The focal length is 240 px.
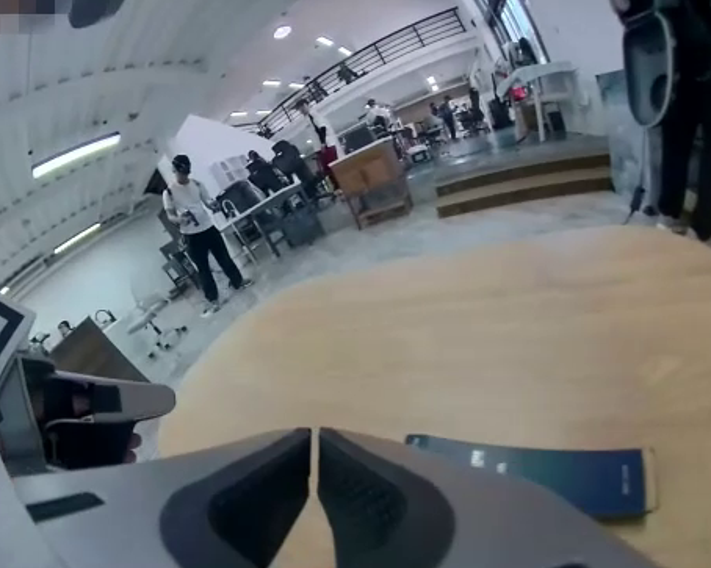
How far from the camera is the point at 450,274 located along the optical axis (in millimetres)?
369

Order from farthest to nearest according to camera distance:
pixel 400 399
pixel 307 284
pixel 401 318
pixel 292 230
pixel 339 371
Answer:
pixel 292 230 > pixel 307 284 > pixel 401 318 > pixel 339 371 > pixel 400 399

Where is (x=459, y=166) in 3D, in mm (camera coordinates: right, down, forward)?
(1120, -1248, 2401)

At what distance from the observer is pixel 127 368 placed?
0.993 m

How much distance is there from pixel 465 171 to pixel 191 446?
270.5cm

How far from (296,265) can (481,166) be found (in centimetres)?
209.3

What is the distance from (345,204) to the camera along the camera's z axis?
114.05 inches

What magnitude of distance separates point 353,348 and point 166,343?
2650 mm

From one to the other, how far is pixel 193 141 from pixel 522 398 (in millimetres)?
5443

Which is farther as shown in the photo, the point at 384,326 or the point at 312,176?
the point at 312,176

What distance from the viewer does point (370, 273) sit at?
0.483m

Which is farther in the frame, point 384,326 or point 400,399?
point 384,326

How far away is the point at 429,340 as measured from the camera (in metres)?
0.271

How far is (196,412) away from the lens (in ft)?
0.984

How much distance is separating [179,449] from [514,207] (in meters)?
2.183

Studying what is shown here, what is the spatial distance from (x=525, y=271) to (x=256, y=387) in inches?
16.47

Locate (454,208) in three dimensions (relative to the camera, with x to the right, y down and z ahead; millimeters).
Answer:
(819, -620, 1917)

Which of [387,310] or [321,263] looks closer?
[387,310]

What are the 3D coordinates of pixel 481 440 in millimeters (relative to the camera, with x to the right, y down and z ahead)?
(104, 118, 156)

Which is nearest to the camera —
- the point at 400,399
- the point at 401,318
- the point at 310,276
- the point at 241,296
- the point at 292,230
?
the point at 400,399

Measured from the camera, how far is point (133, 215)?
3.835 metres

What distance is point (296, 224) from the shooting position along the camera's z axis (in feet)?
10.567

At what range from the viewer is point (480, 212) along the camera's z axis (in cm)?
180.1
